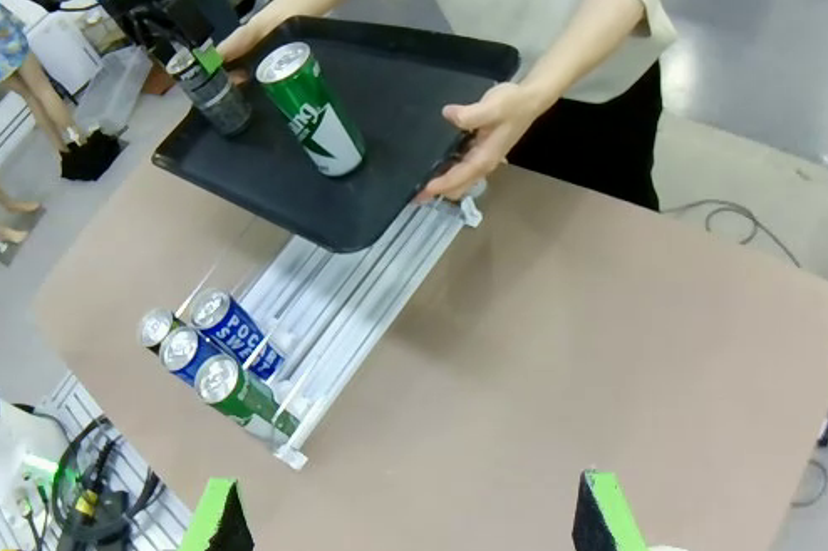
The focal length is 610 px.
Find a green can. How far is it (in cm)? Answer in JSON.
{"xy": [292, 79], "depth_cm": 50.7}
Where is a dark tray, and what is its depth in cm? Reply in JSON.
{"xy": [393, 76], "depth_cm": 65.9}
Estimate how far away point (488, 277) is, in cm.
70.7
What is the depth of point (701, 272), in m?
0.625
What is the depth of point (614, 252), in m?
0.671
